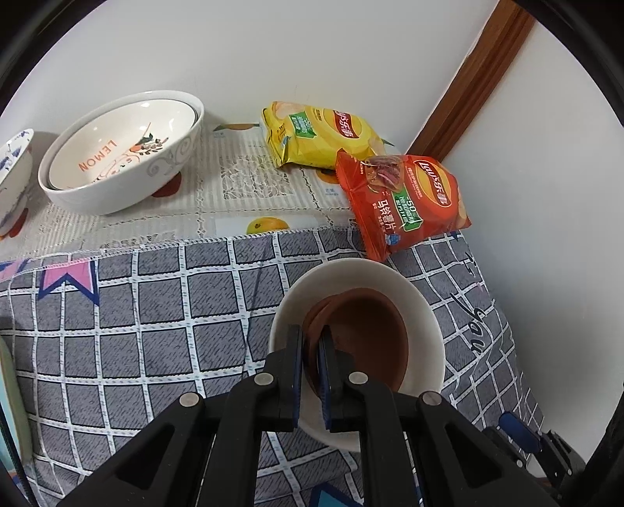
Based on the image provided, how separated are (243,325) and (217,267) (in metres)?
0.050

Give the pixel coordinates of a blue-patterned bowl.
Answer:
[12,171]

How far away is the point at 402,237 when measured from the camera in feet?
0.694

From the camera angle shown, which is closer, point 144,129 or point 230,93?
point 144,129

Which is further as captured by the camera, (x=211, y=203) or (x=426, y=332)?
(x=211, y=203)

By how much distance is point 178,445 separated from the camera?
0.147 ft

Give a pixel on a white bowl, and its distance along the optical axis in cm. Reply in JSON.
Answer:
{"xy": [424, 319], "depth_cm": 15.7}

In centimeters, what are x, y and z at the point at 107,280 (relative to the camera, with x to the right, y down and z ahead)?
(-16.2, 0.8, 14.4)

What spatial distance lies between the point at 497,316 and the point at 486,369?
2.78 inches

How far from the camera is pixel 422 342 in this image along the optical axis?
0.155 meters

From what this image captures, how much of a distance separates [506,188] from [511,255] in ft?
0.410

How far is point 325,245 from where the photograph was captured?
0.720 ft

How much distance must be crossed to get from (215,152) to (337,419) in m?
0.295

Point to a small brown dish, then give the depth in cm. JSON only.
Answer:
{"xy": [366, 343], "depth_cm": 13.6}

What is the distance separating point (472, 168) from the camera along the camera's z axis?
366 millimetres

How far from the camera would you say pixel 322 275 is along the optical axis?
147mm

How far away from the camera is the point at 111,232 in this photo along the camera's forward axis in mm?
161

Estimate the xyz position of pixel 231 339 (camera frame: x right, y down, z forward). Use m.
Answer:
(-0.055, 0.049, 0.161)

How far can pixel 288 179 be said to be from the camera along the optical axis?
0.853ft

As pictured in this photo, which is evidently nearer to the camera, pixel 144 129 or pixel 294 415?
pixel 294 415
